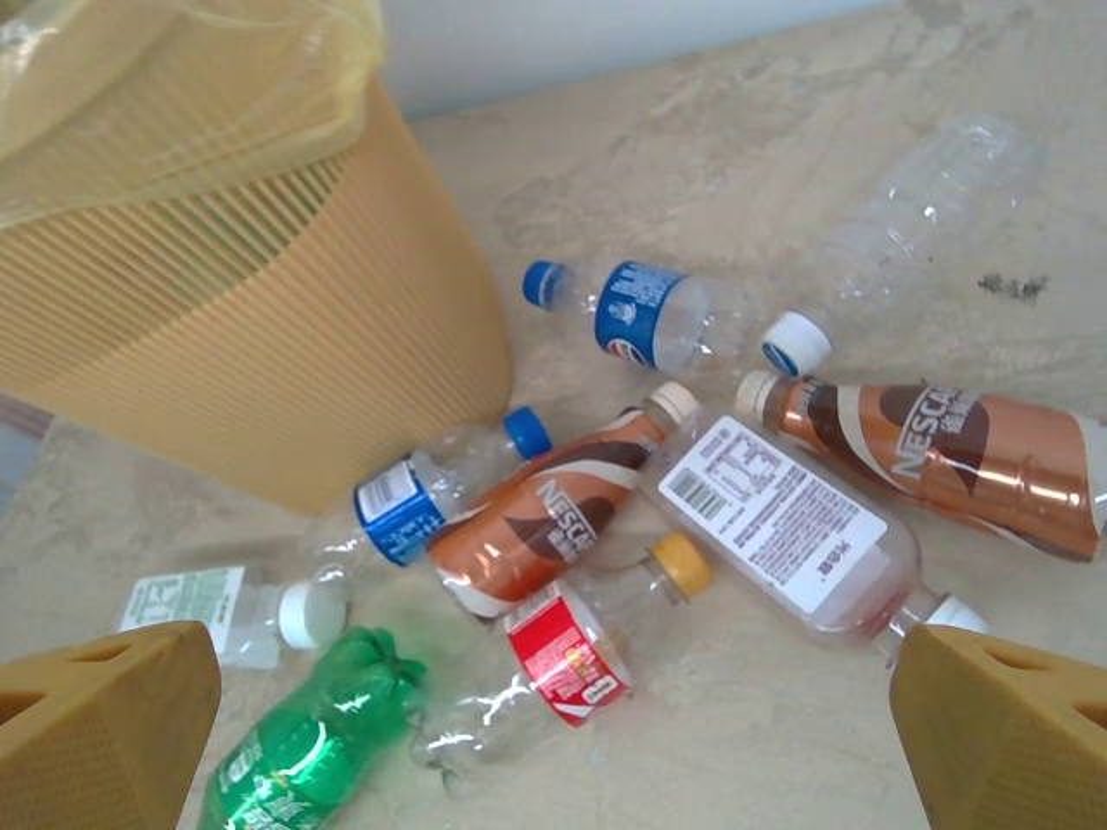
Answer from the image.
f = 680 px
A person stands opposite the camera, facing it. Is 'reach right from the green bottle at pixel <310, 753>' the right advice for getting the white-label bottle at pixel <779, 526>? No.
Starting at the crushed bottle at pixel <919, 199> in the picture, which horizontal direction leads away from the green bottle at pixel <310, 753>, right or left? Right.
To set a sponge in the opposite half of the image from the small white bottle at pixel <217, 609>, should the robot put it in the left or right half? Right.
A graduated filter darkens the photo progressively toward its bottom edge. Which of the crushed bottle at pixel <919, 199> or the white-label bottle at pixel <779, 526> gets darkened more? The white-label bottle.
